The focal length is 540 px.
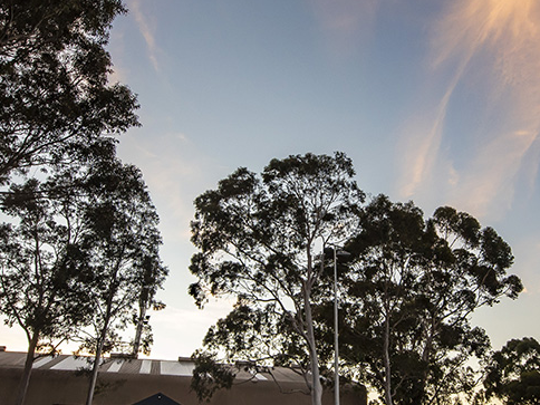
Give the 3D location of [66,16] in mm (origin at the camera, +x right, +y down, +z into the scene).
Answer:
(-5078, -4803, 14723)

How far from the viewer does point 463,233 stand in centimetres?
3424

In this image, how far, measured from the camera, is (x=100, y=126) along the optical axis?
62.5ft

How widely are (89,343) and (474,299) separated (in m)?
23.5

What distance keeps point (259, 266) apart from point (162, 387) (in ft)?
54.8

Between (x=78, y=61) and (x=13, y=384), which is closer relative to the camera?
(x=78, y=61)

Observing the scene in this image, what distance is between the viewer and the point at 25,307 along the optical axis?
32.6 meters

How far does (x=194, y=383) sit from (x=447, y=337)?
52.6ft

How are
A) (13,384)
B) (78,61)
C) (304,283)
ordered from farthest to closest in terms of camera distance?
(13,384)
(304,283)
(78,61)

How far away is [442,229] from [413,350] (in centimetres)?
822

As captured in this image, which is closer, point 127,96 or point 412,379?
point 127,96

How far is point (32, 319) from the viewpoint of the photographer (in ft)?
106

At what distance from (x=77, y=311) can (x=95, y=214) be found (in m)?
6.47

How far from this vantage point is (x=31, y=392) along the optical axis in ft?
132

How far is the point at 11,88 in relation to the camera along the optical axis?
18.1 meters

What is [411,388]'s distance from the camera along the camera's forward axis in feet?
112

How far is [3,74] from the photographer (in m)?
17.3

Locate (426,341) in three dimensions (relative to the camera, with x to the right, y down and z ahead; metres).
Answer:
(10.52, 9.20, 34.14)

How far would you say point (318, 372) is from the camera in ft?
100

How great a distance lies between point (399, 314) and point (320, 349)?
5511 millimetres

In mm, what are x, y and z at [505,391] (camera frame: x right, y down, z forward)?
(23629, 18739, 50334)

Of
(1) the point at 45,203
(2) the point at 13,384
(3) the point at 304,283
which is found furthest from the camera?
(2) the point at 13,384
